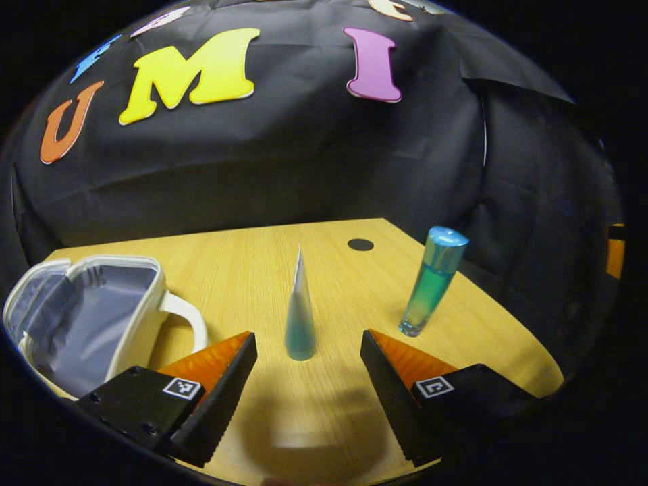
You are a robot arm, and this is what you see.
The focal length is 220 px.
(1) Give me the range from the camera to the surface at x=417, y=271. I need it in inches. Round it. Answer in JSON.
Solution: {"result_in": 14}
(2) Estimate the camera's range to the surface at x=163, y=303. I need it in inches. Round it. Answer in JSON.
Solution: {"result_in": 7}
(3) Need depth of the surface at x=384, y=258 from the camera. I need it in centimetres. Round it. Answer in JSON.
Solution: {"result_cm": 40}
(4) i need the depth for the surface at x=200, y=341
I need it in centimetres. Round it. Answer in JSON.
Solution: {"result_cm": 15}
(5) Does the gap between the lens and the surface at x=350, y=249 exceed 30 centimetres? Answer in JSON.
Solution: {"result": true}
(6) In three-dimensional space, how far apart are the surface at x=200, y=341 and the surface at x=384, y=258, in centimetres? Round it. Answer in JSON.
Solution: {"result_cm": 34}
